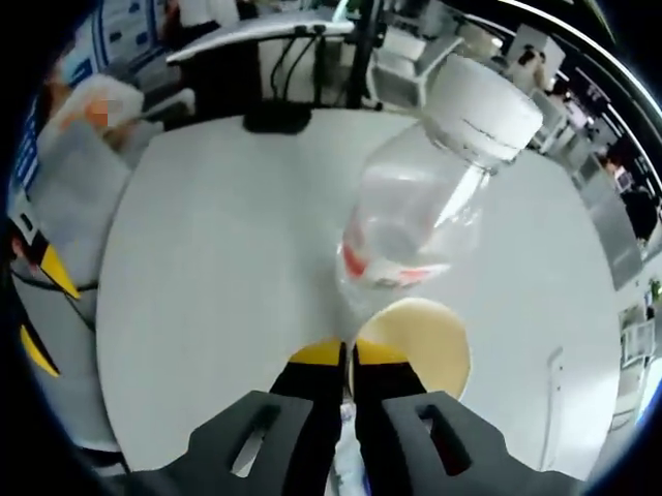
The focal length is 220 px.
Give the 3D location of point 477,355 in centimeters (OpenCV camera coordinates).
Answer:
(13.4, 11.3, 16.5)

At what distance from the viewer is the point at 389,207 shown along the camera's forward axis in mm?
80

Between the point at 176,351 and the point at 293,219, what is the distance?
17.0cm

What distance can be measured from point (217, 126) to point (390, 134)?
26.5 centimetres

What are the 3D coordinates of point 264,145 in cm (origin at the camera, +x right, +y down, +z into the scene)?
(-10.0, -12.5, 25.0)

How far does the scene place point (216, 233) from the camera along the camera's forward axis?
189 millimetres

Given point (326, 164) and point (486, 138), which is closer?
point (486, 138)

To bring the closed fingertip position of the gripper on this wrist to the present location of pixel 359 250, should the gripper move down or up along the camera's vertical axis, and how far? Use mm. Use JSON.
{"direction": "up", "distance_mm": 51}

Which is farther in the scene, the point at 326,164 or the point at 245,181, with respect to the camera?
the point at 326,164

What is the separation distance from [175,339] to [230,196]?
155mm

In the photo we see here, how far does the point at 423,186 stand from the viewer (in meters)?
0.07

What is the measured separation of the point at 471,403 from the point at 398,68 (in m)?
1.57

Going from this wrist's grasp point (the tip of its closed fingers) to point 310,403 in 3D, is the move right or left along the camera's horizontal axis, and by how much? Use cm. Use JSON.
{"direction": "left", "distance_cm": 2.1}

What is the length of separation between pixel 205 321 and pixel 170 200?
153mm

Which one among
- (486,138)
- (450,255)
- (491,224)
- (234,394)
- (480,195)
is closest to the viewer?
(486,138)

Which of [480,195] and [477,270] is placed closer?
[477,270]

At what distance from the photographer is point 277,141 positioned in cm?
25.5

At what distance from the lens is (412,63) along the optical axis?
42.16 inches

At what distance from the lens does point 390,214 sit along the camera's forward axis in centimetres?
8.0

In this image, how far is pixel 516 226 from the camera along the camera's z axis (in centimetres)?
25.1

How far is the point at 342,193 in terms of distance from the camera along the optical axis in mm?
227

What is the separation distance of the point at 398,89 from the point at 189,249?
4.399ft

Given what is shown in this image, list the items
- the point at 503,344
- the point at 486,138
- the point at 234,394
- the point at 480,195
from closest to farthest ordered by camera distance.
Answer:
1. the point at 486,138
2. the point at 234,394
3. the point at 503,344
4. the point at 480,195

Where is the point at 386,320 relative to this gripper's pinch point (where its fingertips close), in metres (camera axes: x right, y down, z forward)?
(0.012, -0.013, -0.018)

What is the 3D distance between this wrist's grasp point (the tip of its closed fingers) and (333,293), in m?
0.06

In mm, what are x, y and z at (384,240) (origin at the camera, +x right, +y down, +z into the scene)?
(16, -1, 85)

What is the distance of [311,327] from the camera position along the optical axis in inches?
6.47
